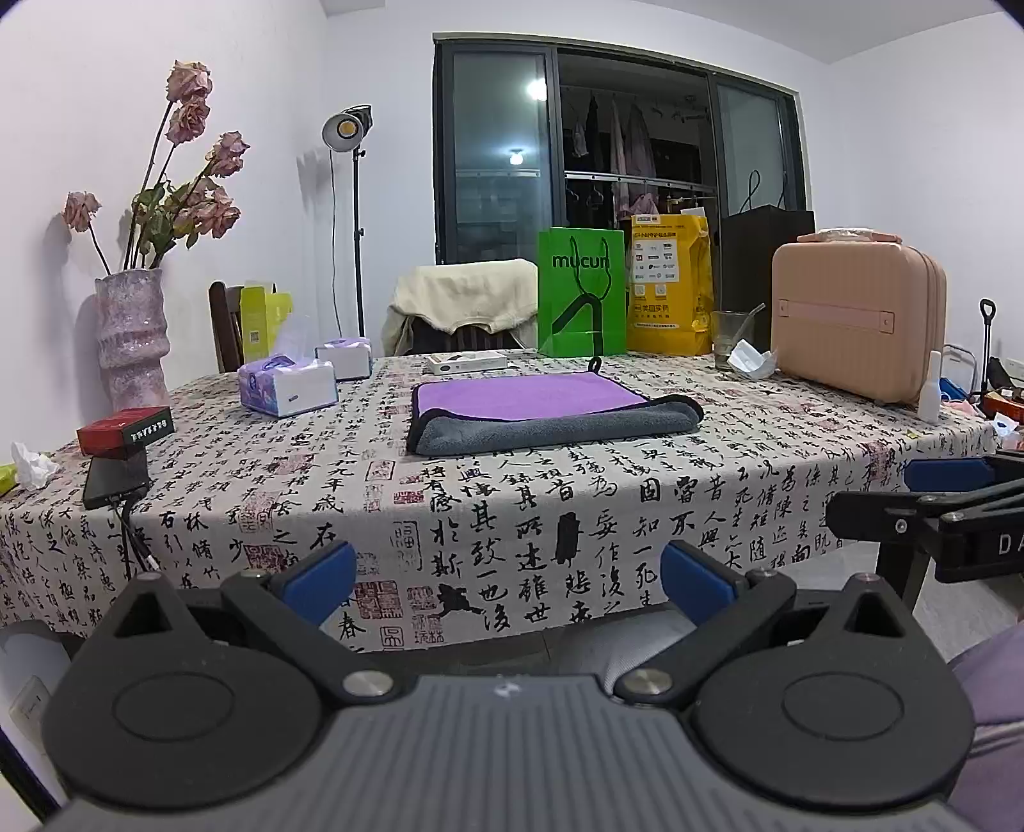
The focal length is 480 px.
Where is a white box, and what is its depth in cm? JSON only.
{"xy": [488, 359], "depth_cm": 84.6}
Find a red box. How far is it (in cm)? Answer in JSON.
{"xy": [133, 429], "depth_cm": 45.0}
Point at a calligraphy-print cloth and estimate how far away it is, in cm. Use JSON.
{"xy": [513, 541], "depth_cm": 34.9}
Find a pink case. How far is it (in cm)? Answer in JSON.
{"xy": [858, 313], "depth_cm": 55.0}
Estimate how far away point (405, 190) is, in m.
2.06
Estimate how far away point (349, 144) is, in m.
1.70
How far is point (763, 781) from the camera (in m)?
0.04
